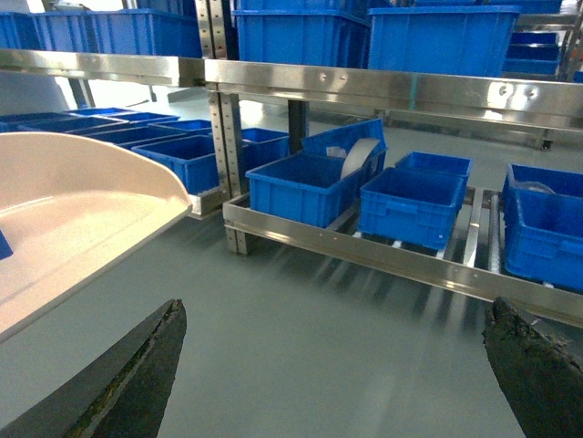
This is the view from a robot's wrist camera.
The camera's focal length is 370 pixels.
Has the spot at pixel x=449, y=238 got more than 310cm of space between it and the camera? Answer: No
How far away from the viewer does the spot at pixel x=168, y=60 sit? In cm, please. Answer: In this image, the depth of the spot at pixel x=168, y=60 is roughly 123.2cm.
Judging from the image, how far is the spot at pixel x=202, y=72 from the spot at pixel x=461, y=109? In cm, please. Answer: A straight line from the spot at pixel x=202, y=72 to the spot at pixel x=461, y=109 would be 87.5cm long.
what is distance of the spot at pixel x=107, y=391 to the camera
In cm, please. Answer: From the viewpoint of this photo, the spot at pixel x=107, y=391 is 6.7cm away.
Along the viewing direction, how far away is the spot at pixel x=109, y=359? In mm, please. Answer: The estimated depth of the spot at pixel x=109, y=359 from the camera is 75mm.
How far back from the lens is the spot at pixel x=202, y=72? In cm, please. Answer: From the viewpoint of this photo, the spot at pixel x=202, y=72 is 128.4cm away.
